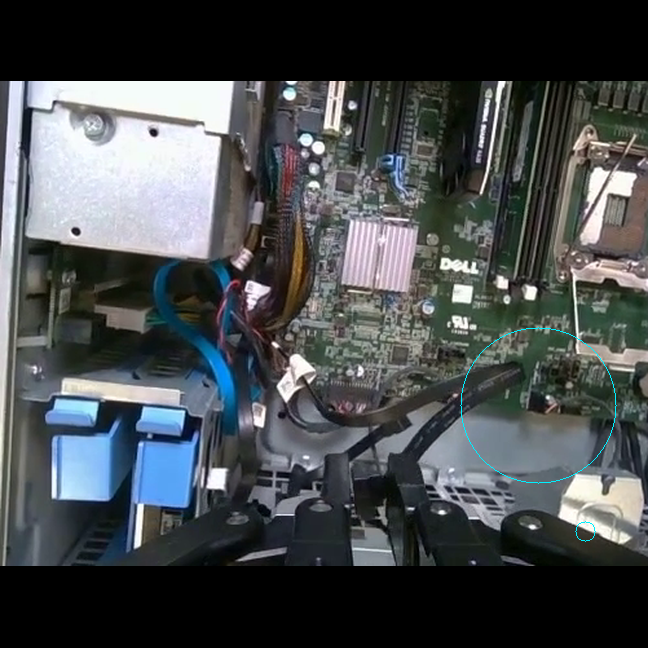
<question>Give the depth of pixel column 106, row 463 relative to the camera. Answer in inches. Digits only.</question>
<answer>7.7</answer>
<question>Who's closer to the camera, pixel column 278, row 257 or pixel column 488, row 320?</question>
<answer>pixel column 278, row 257</answer>
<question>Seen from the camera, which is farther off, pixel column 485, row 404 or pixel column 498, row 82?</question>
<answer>pixel column 485, row 404</answer>
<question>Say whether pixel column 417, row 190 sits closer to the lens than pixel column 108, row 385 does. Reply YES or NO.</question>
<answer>NO</answer>
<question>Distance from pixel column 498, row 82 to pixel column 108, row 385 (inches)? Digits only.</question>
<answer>8.8</answer>
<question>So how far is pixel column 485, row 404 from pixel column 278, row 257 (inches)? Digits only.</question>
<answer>7.9</answer>
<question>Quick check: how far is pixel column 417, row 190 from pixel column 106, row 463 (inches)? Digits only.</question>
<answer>9.3</answer>
